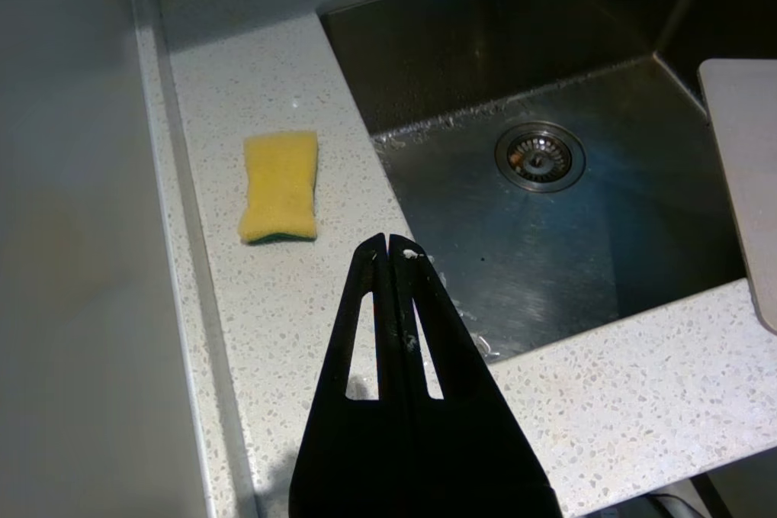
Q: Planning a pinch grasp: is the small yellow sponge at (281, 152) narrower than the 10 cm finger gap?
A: yes
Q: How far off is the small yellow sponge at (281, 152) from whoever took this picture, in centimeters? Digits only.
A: 39.1
